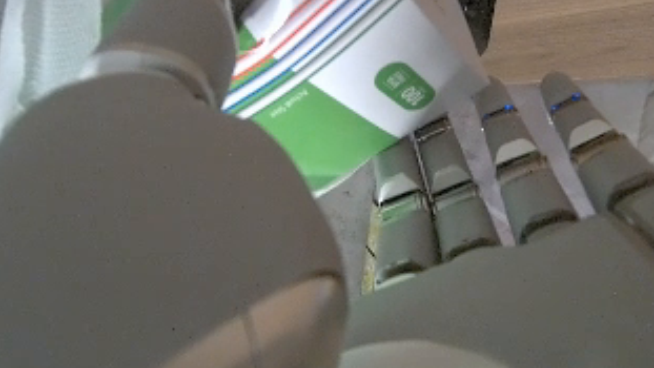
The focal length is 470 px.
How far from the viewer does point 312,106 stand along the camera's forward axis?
12.7 cm

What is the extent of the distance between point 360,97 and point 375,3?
2.8cm

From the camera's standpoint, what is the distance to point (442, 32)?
0.115 meters

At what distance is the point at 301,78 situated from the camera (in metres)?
0.120

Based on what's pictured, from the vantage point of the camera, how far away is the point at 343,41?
0.112 meters

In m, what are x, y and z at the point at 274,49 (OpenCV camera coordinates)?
(-0.012, -0.030, 0.113)

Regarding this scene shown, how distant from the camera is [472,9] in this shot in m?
0.257

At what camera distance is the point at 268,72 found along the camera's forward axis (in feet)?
0.386

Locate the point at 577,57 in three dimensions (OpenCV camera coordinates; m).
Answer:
(0.280, -0.129, 0.476)

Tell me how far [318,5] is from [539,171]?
7.0cm

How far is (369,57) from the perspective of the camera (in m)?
0.117

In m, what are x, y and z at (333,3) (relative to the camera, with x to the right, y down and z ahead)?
(0.002, -0.038, 0.104)

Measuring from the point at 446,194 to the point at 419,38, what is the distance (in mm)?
41

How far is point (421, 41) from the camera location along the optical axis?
114 millimetres

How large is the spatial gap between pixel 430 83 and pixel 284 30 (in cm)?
4.3

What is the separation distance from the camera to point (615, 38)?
407 mm

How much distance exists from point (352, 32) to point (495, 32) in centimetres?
42.3
